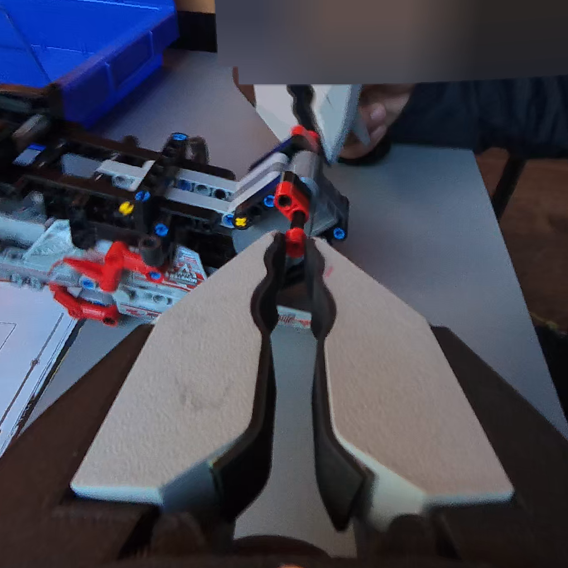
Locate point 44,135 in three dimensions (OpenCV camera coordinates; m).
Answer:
(-0.092, -0.058, 0.176)

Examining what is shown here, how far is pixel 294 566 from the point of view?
52mm

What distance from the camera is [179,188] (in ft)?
0.600

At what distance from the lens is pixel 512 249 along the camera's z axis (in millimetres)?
1334

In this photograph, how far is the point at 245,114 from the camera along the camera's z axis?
39.2 centimetres

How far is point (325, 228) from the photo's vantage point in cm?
19.1

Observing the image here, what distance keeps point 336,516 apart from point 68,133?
0.172 m

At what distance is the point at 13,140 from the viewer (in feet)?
0.541

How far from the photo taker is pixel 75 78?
0.308 meters

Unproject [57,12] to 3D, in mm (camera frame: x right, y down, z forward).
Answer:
(-223, -271, 450)

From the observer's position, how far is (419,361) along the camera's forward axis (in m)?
0.086

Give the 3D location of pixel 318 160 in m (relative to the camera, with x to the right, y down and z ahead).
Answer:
(0.015, -0.051, 0.182)

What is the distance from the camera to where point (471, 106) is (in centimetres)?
33.5
